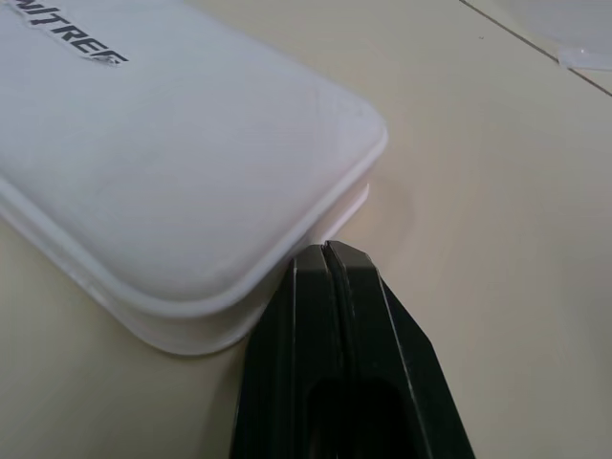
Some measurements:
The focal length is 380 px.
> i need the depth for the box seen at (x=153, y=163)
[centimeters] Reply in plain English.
The z-distance from the camera to the box seen at (x=153, y=163) is 8.5 cm.
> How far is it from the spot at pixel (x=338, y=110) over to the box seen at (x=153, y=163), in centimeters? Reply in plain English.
The distance of the spot at pixel (x=338, y=110) from the box seen at (x=153, y=163) is about 5.1 cm.
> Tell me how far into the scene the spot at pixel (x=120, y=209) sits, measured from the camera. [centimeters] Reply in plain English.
The camera is separated from the spot at pixel (x=120, y=209) by 7.6 cm.
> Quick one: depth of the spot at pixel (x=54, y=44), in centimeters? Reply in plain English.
Seen from the camera, the spot at pixel (x=54, y=44) lies at a depth of 10.7 cm.
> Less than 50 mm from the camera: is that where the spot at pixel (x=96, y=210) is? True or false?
False
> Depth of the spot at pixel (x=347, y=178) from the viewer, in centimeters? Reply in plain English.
Measured from the camera, the spot at pixel (x=347, y=178) is 9.2 cm away.
